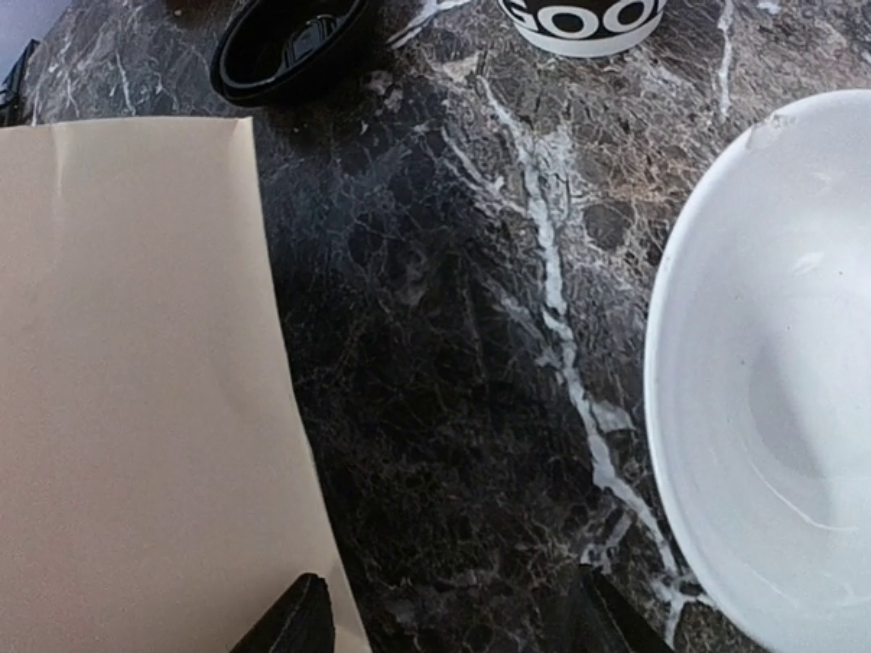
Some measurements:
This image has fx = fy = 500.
Horizontal move in the image needed to bring the low white bowl at (785, 340) to the cup: left.
In image terms, the vertical direction the low white bowl at (785, 340) must move to reach the cup is up.
